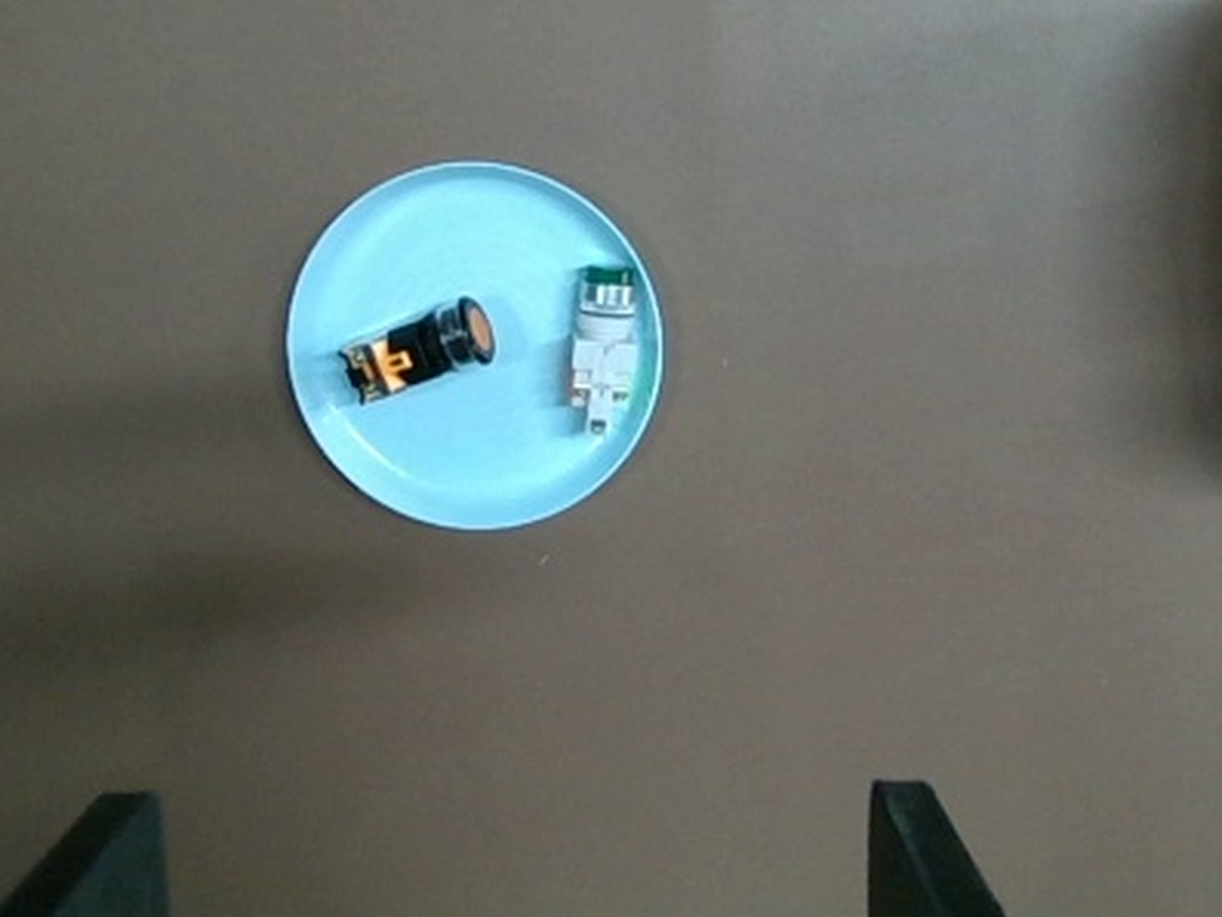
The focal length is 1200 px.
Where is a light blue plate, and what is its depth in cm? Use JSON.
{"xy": [484, 447], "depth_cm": 61.4}
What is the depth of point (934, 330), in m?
0.60
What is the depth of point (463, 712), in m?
0.65
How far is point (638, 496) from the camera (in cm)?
62.2
